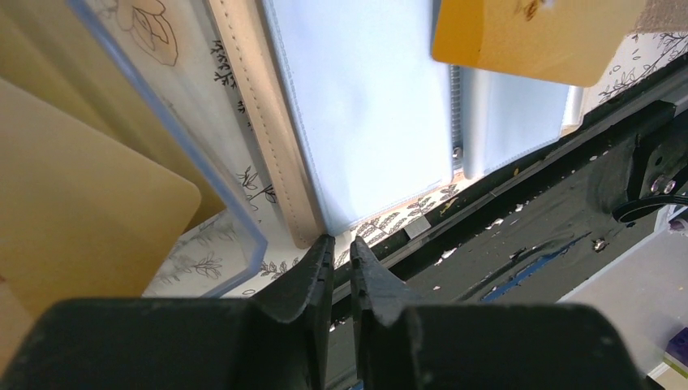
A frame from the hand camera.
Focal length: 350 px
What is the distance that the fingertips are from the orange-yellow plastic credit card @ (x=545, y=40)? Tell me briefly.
10.3 cm from the fingertips.
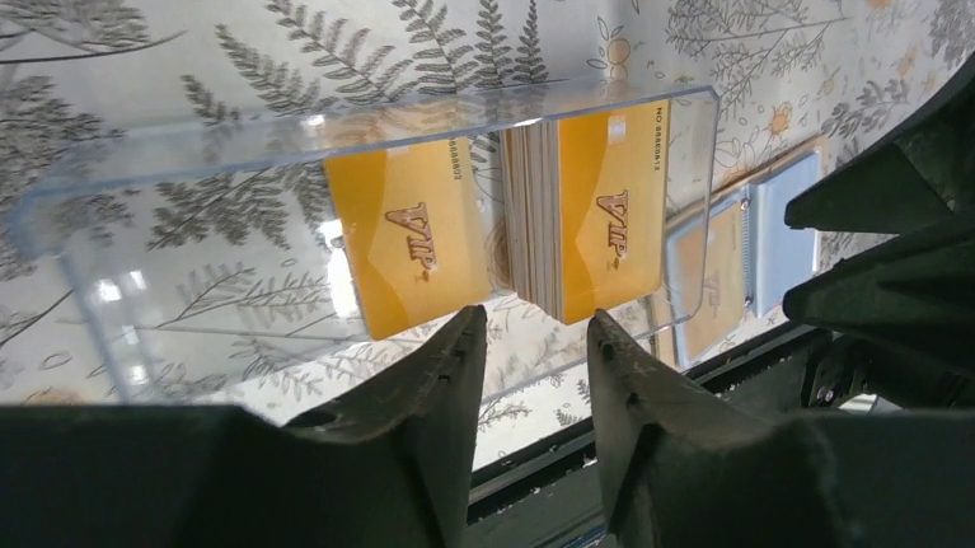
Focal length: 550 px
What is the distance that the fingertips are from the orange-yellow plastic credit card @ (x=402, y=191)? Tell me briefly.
8.3 cm from the fingertips.
